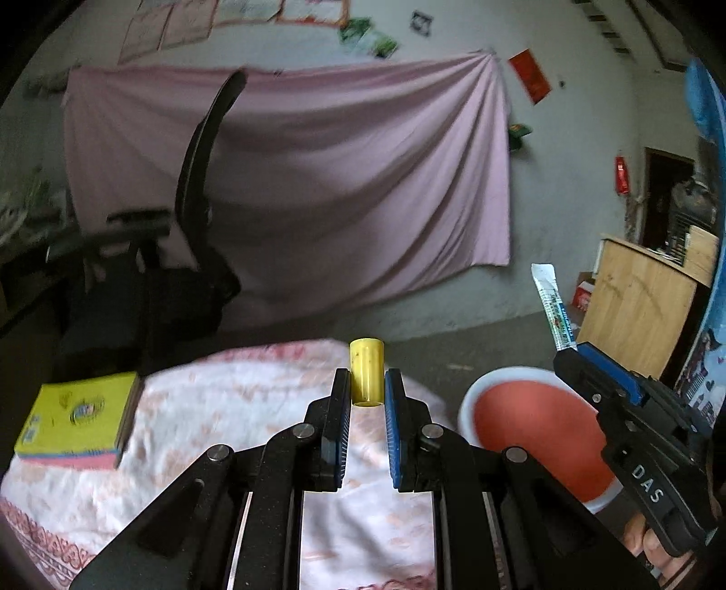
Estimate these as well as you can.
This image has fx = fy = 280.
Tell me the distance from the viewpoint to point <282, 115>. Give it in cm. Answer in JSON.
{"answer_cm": 73}
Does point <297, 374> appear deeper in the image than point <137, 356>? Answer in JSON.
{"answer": false}
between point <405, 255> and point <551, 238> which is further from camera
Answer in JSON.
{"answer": "point <551, 238>"}
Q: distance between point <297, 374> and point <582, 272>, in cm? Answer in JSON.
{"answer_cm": 250}
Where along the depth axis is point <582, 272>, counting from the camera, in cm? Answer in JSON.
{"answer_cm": 183}
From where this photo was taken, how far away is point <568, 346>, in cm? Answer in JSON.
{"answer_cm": 14}
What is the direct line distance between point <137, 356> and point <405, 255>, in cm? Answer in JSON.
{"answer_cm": 98}
